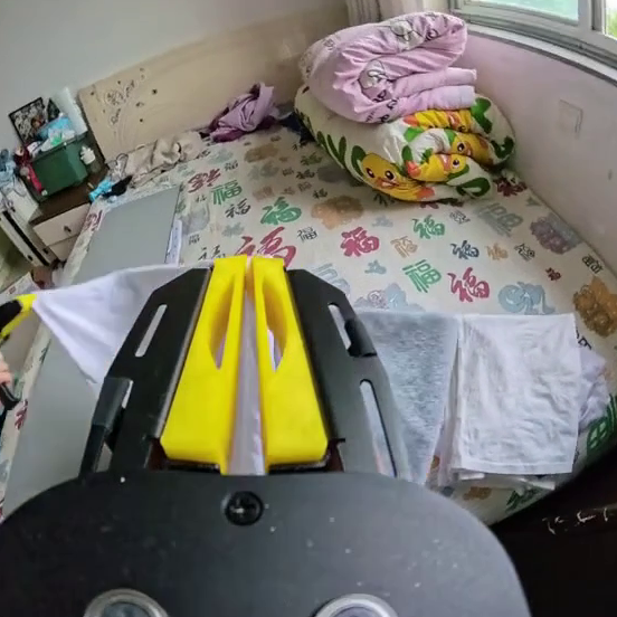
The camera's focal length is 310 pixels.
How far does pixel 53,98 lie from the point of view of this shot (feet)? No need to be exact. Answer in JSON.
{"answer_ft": 6}

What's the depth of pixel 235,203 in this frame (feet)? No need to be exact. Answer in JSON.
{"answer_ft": 5}

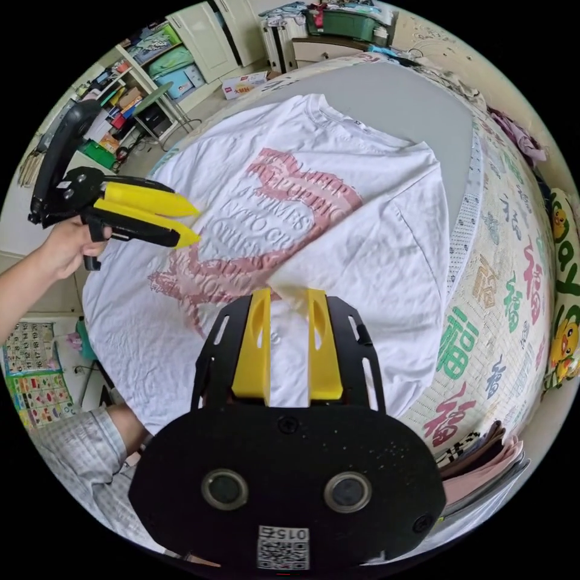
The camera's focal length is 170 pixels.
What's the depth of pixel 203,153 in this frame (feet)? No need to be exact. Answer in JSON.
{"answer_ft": 1}

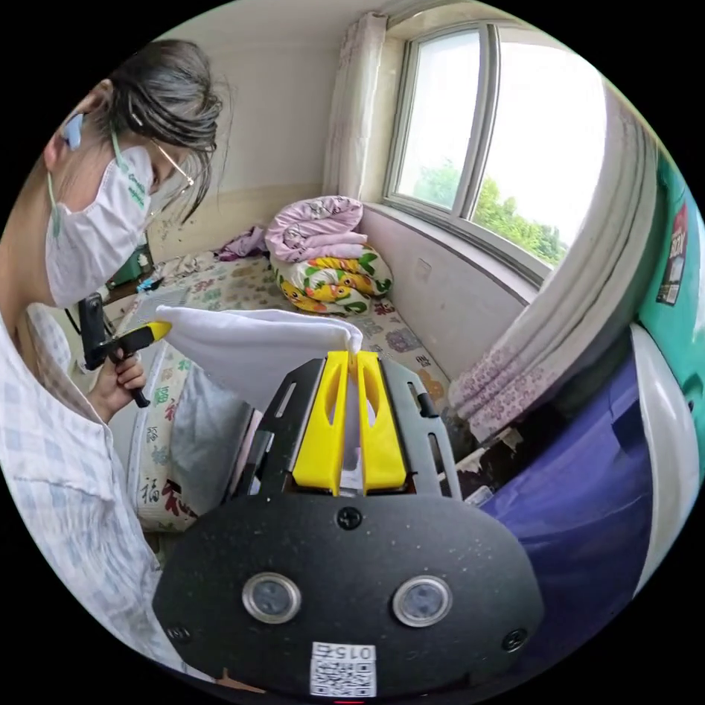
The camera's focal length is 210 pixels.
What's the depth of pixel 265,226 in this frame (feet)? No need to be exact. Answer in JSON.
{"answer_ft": 7}

